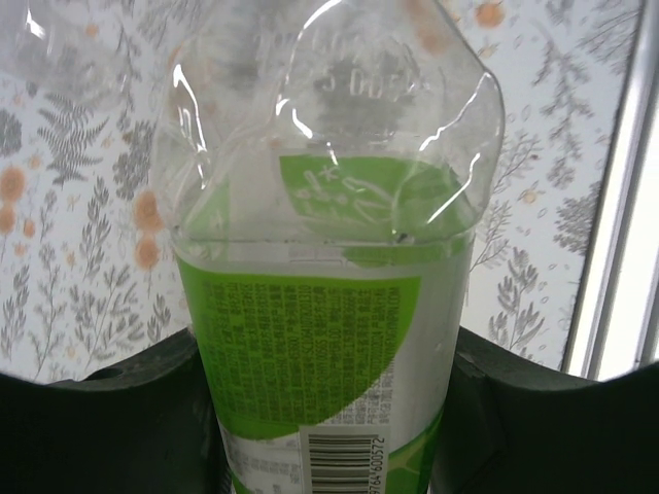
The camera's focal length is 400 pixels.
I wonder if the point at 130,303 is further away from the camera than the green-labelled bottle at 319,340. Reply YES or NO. YES.
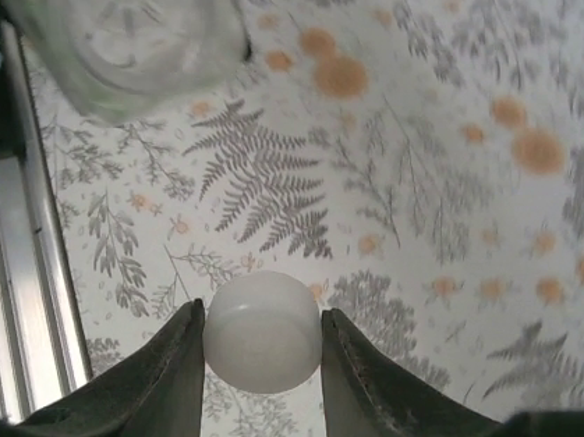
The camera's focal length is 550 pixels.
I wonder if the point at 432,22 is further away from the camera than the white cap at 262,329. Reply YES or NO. YES.
